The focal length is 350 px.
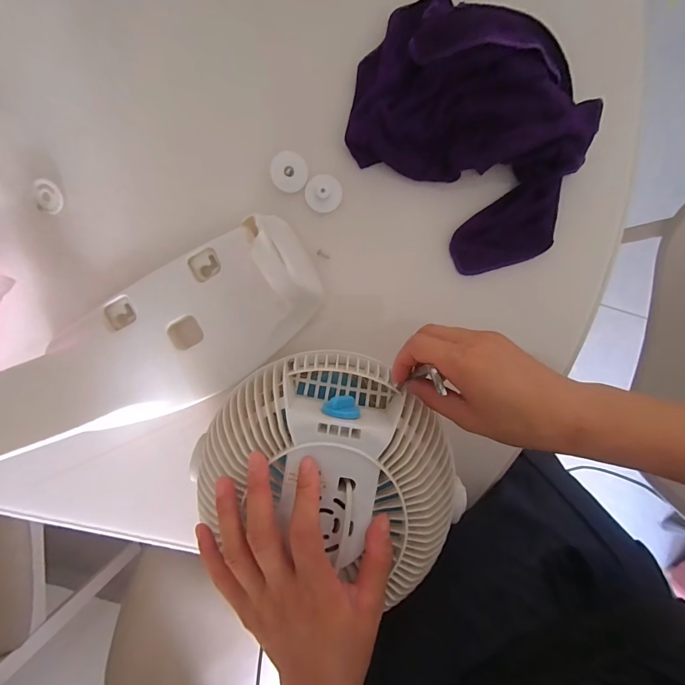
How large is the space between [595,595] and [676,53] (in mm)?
1536

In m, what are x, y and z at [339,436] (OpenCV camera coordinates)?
(-0.002, 0.065, 0.244)

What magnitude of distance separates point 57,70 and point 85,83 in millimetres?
27

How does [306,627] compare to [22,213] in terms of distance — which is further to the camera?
[22,213]

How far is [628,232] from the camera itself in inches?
20.77

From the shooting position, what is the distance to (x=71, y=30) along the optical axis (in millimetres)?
364

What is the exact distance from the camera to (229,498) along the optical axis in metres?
0.235

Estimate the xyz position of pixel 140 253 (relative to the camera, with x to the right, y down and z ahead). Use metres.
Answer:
(-0.219, -0.097, 0.382)

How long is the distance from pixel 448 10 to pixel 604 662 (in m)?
0.505

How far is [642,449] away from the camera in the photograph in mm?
196

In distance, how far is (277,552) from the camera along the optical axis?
221 mm

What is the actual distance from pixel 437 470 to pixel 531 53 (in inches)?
13.88

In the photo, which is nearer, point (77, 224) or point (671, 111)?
point (77, 224)

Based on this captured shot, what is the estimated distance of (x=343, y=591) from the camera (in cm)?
22.7

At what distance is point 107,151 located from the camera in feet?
1.197

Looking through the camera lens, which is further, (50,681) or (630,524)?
(630,524)

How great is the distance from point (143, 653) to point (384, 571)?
0.810m

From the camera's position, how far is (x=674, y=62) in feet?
3.455

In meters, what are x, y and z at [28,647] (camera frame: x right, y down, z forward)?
(-0.706, 0.687, 0.791)

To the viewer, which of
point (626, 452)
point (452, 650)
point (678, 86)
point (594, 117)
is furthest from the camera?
point (678, 86)

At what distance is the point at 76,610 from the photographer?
897mm

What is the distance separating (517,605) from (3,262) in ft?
1.822

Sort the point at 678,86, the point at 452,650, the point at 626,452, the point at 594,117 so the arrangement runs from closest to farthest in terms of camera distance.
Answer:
1. the point at 626,452
2. the point at 452,650
3. the point at 594,117
4. the point at 678,86
